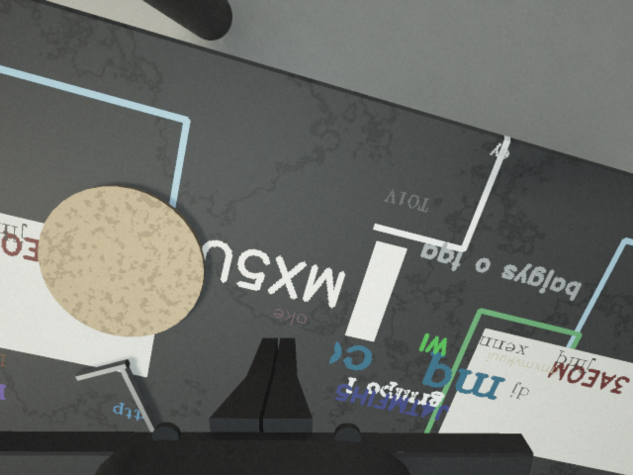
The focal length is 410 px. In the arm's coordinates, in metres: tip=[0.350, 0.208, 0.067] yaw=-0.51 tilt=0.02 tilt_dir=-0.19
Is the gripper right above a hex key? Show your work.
Hex key: pixel (130, 383)
Spot straight below the gripper: (289, 243)
Gap right in the image ≈ -0.091 m
Gap up in the image ≈ -0.084 m
Image right, in the arm's axes = (cos(yaw), sin(yaw)) = (cos(-0.51), sin(-0.51)) = (0.873, -0.488)
Image up, in the arm's axes = (-sin(yaw), cos(yaw)) = (0.488, 0.873)
Move = gap right · image right + gap up · image up = -0.091 · (0.873, -0.488) + (-0.084) · (0.488, 0.873) = (-0.120, -0.029) m
New position = tip + move = (0.350, 0.208) + (-0.120, -0.029) = (0.230, 0.179) m
Distance to move = √((-0.120)² + (-0.029)²) = 0.123 m
Lined up (within 0.02 m)? 0.123 ≥ 0.02, so no
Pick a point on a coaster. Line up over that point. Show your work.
Coaster: pixel (122, 260)
Spot straight below the gripper: (289, 243)
Gap right in the image ≈ -0.087 m
Gap up in the image ≈ -0.009 m
Image right, in the arm's axes = (cos(yaw), sin(yaw)) = (cos(-0.51), sin(-0.51)) = (0.873, -0.488)
Image up, in the arm's axes = (-sin(yaw), cos(yaw)) = (0.488, 0.873)
Move = gap right · image right + gap up · image up = -0.087 · (0.873, -0.488) + (-0.009) · (0.488, 0.873) = (-0.080, 0.035) m
New position = tip + move = (0.350, 0.208) + (-0.080, 0.035) = (0.270, 0.243) m
Distance to move = √((-0.080)² + 0.035²) = 0.087 m
Lined up already (within 0.02 m)? 0.087 ≥ 0.02, so no
